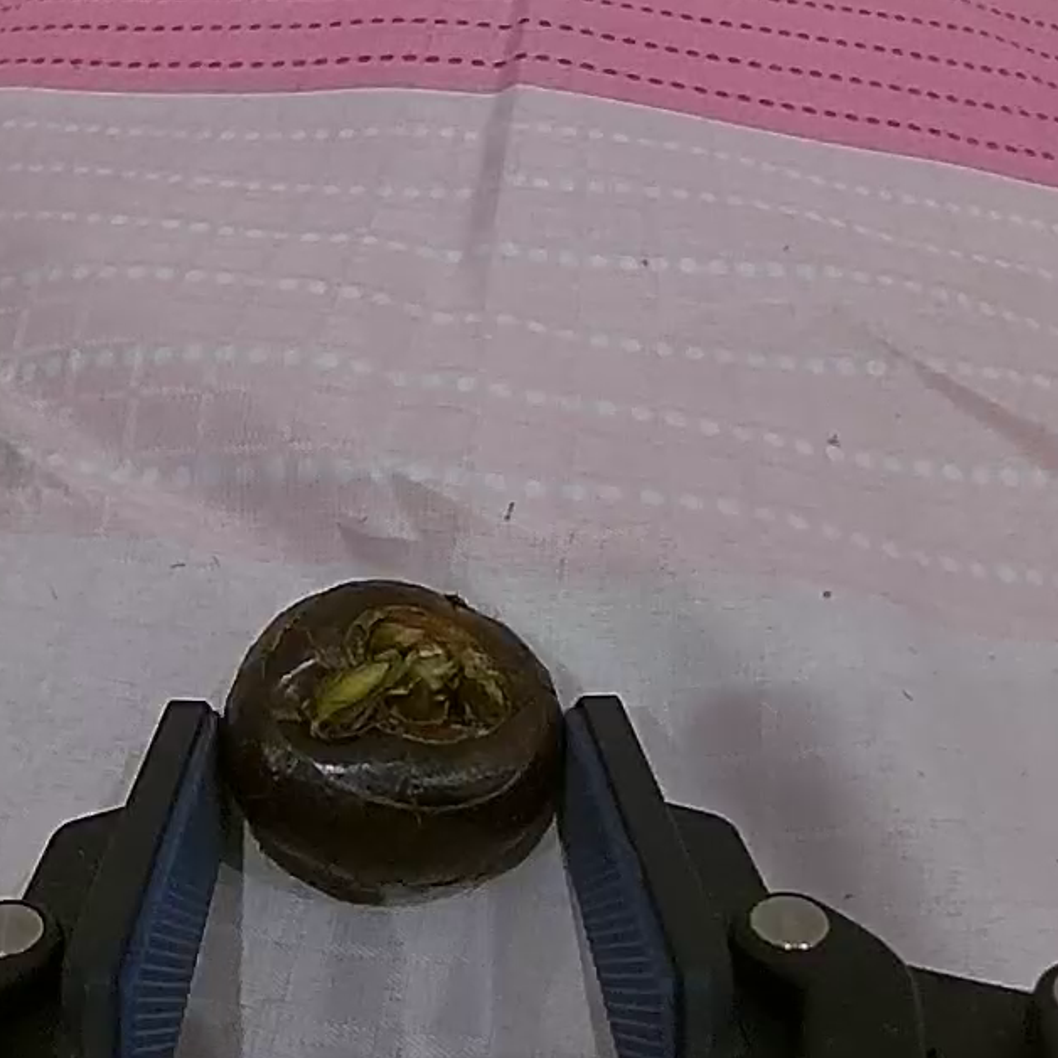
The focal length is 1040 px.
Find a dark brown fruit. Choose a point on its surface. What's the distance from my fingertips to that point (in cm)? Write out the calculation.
Where the fingertips would meet: at (398, 753), depth ~ 12.9 cm
Dark brown fruit: at (391, 765), depth ~ 10.4 cm
Ahead = object depth - fingertip depth = 10.4 - 12.9 = -2.5 cm
Right of the fingertips ~ -0.1 cm
Down from the fingertips ~ -0.6 cm
Total distance = sqrt(ahead**2 + right**2 + down**2) = sqrt((-2.5)**2 + (-0.1)**2 + (-0.6)**2) = 2.6 cm
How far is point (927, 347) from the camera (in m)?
0.165
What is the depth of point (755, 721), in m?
0.123
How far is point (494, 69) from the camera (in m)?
0.226
